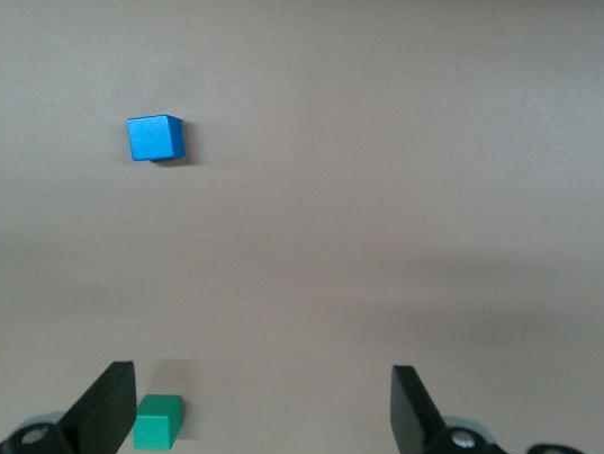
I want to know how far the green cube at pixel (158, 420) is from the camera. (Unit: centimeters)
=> Approximately 54.8cm.
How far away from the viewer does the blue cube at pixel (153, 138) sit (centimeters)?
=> Maybe 49.4cm.
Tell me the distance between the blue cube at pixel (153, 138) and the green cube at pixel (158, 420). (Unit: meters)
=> I get 0.350m.
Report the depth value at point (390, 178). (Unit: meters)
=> Looks like 0.548m.
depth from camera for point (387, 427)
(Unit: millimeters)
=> About 600mm.
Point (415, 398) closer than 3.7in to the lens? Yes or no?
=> no
